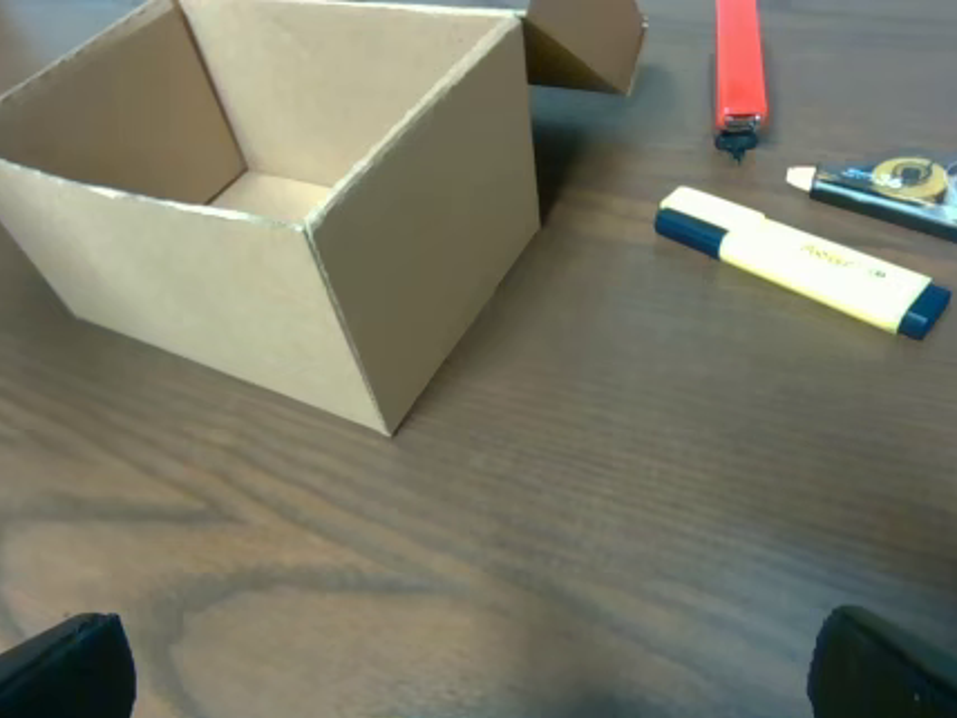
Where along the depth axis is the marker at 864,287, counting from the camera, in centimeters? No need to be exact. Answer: Approximately 27 cm.
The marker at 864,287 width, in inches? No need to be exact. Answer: roughly 1 in
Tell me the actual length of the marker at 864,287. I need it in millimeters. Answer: About 115 mm, I think.
